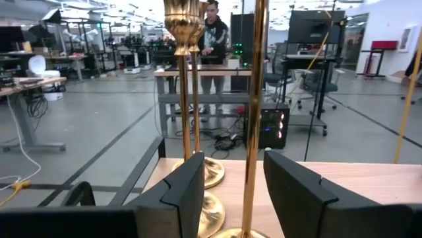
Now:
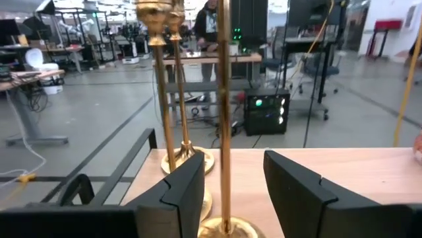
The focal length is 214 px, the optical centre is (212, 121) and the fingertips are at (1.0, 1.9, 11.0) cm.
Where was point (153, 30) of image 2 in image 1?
[181, 41]
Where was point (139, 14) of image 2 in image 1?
[169, 25]
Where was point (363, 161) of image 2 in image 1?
[372, 176]
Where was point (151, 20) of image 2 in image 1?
[181, 31]
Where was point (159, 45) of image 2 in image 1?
[185, 55]
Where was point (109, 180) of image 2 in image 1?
[120, 190]
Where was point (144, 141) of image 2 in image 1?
[154, 150]
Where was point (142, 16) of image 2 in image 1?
[172, 26]
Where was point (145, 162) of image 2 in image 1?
[154, 171]
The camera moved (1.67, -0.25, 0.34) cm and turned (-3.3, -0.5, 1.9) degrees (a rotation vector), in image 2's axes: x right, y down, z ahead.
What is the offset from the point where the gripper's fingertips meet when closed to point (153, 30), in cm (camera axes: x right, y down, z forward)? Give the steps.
Same point in image 1: (181, 41)
Lens distortion: small
Without the rotation = (181, 41) rotated by (3.3, 0.5, -1.9) degrees = (179, 28)
Shift in x = 179 - 153 = 26 px
Pixels from centre = 179 - 212 = -33 px
Depth = (focal length * move right - pixels from centre * move ahead) / shift = (214 * 1.67 - (-33) * 0.34) / 26 = (357.38 - (-11.22)) / 26 = 368.6 / 26 = 14.2 cm
Right of the camera = (x - centre x) * depth / focal length = (153 - 212) * 14.2 / 214 = -3.9 cm
Down from the camera = (y - centre y) * depth / focal length = (30 - 121) * 14.2 / 214 = -6.0 cm
From the fingertips = (right, down, depth) - fingertips = (-3.9, -6.0, 14.2) - (1.0, 1.9, 11.0) = (-4.9, -7.9, 3.2) cm
Would closing now pinch that exact spot? no
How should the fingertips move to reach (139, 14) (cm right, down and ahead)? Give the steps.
Same point in image 1: (169, 25)
Lens distortion: small
Without the rotation = (169, 25) rotated by (3.3, 0.5, -1.9) degrees = (166, 11)
Shift in x = 166 - 139 = 27 px
Pixels from centre = 166 - 212 = -46 px
Depth = (focal length * move right - pixels from centre * move ahead) / shift = (214 * 1.67 - (-46) * 0.34) / 27 = (357.38 - (-15.64)) / 27 = 373.02 / 27 = 13.8 cm
Right of the camera = (x - centre x) * depth / focal length = (139 - 212) * 13.8 / 214 = -4.7 cm
Down from the camera = (y - centre y) * depth / focal length = (14 - 121) * 13.8 / 214 = -6.9 cm
From the fingertips = (right, down, depth) - fingertips = (-4.7, -6.9, 13.8) - (1.0, 1.9, 11.0) = (-5.7, -8.8, 2.8) cm
Would closing now pinch that exact spot? no
